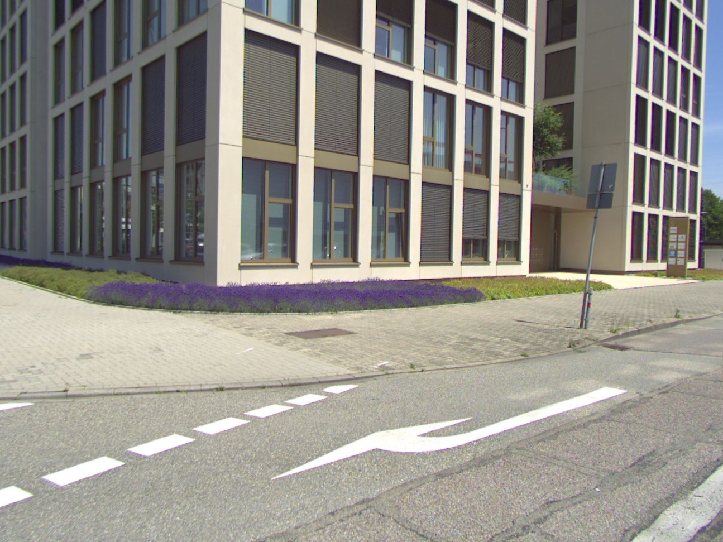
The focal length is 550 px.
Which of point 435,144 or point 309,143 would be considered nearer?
point 309,143

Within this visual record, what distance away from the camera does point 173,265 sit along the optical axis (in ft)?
55.4

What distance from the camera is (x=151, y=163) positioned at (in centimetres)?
1808

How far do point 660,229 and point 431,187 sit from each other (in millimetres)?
24732

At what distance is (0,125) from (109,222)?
21.7m

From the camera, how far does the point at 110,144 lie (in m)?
20.6

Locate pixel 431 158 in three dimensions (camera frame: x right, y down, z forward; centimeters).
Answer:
(274, -429, 2223)

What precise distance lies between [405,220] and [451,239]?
274 centimetres

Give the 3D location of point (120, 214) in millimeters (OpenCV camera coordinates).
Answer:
(-9495, -2162, 21029)

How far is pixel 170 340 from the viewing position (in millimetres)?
8805

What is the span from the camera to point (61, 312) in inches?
433

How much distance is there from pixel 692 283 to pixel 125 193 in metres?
26.2

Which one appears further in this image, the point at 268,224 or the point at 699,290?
the point at 699,290

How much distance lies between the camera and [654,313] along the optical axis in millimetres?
15164

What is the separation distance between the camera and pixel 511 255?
26.9 meters

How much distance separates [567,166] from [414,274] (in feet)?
64.2

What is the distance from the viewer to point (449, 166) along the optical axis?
22.9 m

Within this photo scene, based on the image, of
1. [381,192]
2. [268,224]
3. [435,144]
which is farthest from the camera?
[435,144]

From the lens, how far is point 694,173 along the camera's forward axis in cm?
4430

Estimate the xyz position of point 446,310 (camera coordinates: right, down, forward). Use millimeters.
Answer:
(2134, 952, 14337)

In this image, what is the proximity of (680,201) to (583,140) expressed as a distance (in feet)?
32.8

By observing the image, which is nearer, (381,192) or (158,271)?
(158,271)

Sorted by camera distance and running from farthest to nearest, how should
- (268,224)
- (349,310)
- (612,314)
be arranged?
1. (268,224)
2. (612,314)
3. (349,310)
